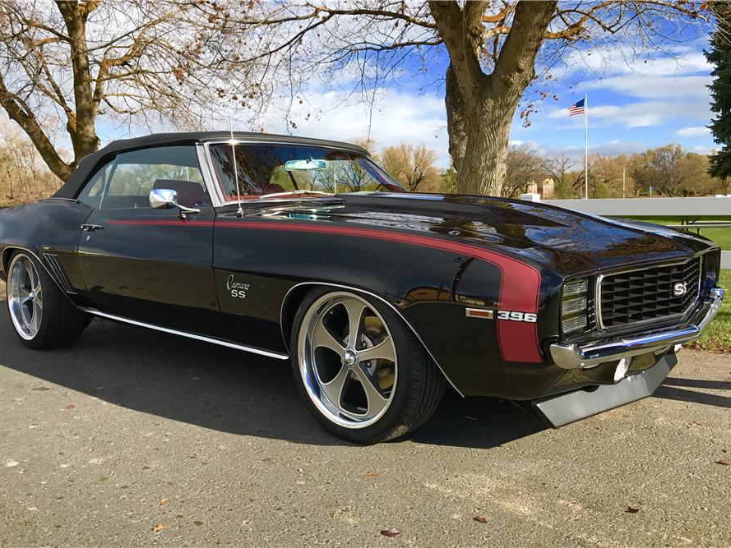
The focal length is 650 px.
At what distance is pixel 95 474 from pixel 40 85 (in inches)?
486

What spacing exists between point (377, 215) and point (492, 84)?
427 cm

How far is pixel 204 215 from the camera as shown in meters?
3.67

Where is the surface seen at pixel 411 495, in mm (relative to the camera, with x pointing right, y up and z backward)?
(175, -844, -2499)

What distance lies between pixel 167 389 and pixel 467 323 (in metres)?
2.14

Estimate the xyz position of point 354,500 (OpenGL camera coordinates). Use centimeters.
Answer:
(-4, -85, -246)

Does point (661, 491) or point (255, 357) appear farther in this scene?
point (255, 357)

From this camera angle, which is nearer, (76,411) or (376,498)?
(376,498)

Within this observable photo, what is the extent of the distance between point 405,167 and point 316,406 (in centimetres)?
3688

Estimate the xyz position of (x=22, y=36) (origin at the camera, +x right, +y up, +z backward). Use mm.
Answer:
(-6430, 4456, -12103)

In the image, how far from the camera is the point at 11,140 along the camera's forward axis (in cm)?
3660

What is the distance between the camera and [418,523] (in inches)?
89.9

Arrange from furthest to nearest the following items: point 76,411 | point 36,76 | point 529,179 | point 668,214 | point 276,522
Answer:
point 529,179
point 36,76
point 668,214
point 76,411
point 276,522

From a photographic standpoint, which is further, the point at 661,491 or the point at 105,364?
the point at 105,364

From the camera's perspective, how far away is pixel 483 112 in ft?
23.4

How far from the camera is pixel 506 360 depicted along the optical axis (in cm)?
255

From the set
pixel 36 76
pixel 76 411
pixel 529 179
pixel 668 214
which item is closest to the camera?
pixel 76 411

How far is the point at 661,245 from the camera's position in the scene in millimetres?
3080

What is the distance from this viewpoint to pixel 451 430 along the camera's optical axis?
317cm

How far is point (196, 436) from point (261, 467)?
0.52m

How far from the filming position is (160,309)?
12.7 ft

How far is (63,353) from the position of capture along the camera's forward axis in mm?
4824

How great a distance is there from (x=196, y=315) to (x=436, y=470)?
1659 mm
